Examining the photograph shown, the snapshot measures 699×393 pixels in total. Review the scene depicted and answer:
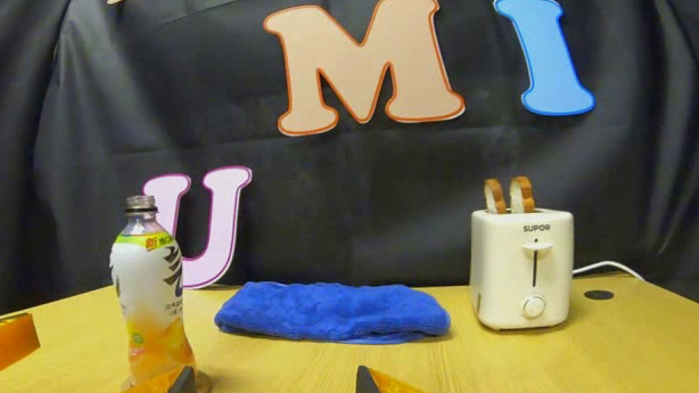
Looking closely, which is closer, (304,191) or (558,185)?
(558,185)

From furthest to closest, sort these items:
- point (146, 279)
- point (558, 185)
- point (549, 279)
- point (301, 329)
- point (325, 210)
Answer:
1. point (325, 210)
2. point (558, 185)
3. point (301, 329)
4. point (549, 279)
5. point (146, 279)

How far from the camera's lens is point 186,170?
82.8 centimetres

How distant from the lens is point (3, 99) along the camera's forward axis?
69.0 cm

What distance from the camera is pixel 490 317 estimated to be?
1.435 ft

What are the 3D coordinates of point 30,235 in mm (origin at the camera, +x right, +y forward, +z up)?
(-978, 794, -122)

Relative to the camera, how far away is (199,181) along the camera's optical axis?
819 mm

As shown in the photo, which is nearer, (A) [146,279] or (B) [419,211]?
(A) [146,279]

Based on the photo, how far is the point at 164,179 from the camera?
82.7cm

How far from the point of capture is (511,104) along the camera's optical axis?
2.175 feet

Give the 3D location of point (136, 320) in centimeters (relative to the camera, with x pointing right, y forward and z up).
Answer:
(-17.6, 24.9, -11.9)

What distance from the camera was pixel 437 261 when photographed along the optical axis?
720 millimetres

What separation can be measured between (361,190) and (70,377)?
24.88 inches

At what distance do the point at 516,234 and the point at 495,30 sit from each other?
0.521m

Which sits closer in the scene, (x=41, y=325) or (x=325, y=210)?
(x=41, y=325)

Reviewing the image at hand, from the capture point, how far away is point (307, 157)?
76.6 centimetres

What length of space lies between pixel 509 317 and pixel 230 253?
0.598 metres

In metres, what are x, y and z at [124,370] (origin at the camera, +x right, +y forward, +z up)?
(-0.248, 0.308, -0.226)

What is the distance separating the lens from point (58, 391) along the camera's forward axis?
0.229 m

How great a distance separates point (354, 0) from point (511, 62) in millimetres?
378

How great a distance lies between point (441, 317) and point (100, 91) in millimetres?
1082

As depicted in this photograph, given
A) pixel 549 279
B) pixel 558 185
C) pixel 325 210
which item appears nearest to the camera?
pixel 549 279

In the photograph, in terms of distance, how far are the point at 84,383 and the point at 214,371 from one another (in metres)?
0.153
